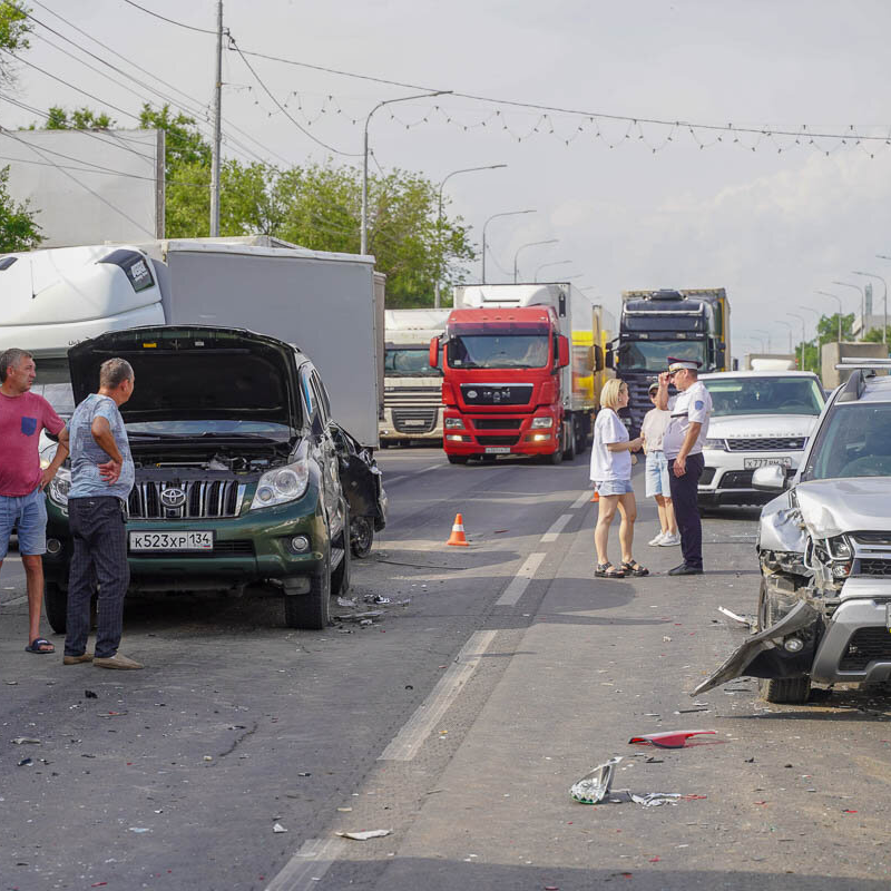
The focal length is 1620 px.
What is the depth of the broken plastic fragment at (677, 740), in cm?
723.8
